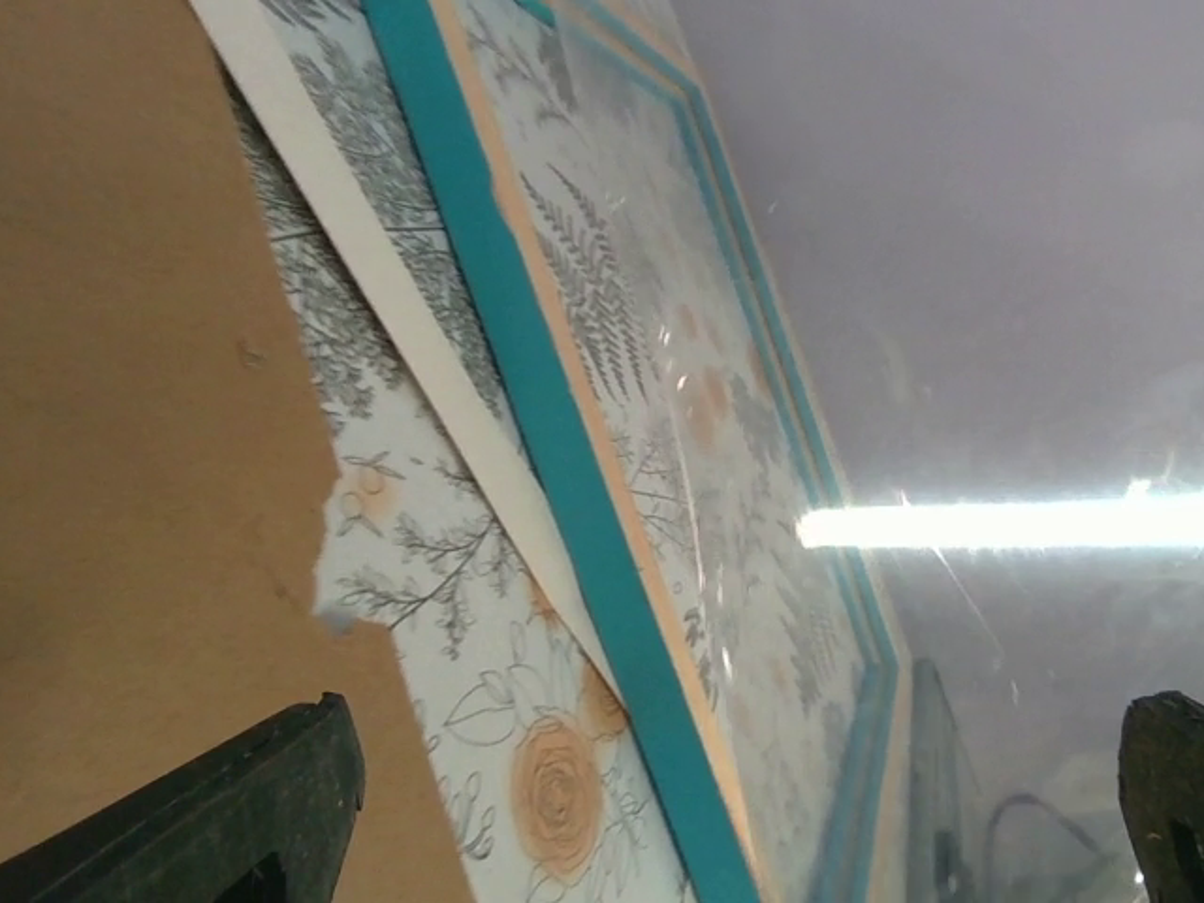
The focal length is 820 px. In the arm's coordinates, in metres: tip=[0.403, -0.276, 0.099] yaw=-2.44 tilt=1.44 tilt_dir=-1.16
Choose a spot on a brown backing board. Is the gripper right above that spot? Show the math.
Brown backing board: at (125, 459)
Spot straight below the gripper: (220, 854)
Gap right in the picture ≈ -0.044 m
Gap up in the picture ≈ 0.044 m
Picture right, in the arm's axes = (cos(yaw), sin(yaw)) = (cos(-2.44), sin(-2.44)) = (-0.764, -0.645)
Picture up, in the arm's axes = (-sin(yaw), cos(yaw)) = (0.645, -0.764)
Move = gap right · picture right + gap up · picture up = -0.044 · (-0.764, -0.645) + 0.044 · (0.645, -0.764) = (0.062, -0.005) m
Target = tip + move = (0.403, -0.276) + (0.062, -0.005) = (0.465, -0.281) m
Length of the move = √(0.062² + (-0.005)²) = 0.062 m
Lined up (within 0.02 m)? 0.062 ≥ 0.02, so no
